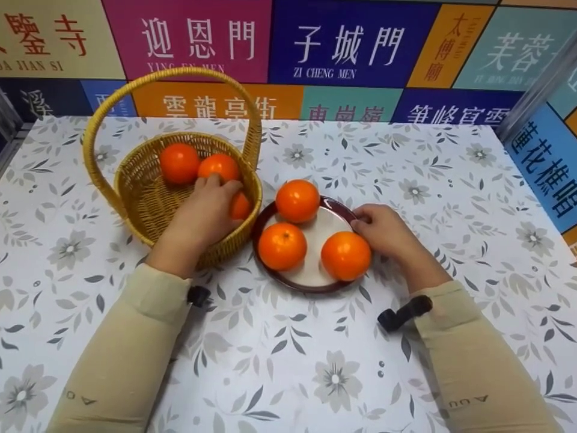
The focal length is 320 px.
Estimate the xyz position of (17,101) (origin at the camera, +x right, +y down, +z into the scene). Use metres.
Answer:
(-0.626, -0.267, 0.686)

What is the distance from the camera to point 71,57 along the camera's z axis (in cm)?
62.6

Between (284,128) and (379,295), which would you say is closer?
(379,295)

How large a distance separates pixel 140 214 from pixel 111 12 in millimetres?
379

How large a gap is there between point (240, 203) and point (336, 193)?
224 millimetres

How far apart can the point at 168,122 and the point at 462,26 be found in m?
0.64

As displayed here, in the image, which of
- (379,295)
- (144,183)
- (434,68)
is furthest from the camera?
(434,68)

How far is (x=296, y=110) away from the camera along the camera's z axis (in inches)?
30.14

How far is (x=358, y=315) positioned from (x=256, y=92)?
0.52 meters

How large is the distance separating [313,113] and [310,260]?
0.40 meters

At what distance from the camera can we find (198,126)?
742 millimetres

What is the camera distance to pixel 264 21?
60.7 cm

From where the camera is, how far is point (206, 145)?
61.9cm

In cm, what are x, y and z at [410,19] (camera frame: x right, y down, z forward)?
(23.1, -37.5, 63.3)

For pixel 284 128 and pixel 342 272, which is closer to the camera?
pixel 342 272

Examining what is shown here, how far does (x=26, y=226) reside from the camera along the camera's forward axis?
0.54 m

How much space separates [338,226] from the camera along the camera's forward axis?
1.956ft

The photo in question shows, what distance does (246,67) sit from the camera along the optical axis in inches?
26.70

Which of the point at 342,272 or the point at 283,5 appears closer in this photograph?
the point at 342,272

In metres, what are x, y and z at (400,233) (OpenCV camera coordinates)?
(0.171, 0.026, 0.504)

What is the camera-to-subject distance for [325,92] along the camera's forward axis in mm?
749

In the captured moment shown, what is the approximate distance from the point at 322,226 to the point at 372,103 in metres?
0.37

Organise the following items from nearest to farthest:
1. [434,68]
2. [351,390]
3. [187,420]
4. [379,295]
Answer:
[187,420]
[351,390]
[379,295]
[434,68]
